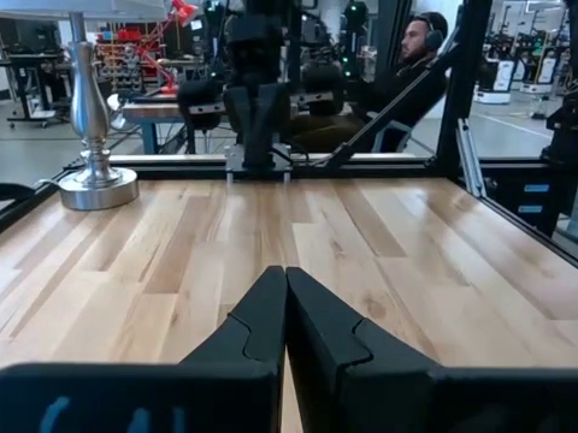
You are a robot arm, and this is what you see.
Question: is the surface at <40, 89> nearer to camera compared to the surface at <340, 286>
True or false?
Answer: False

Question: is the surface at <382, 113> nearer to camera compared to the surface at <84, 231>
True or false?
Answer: False

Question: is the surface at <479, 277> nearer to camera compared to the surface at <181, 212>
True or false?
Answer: True

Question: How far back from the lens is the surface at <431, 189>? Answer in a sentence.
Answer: In camera coordinates, the surface at <431, 189> has a depth of 655 millimeters.

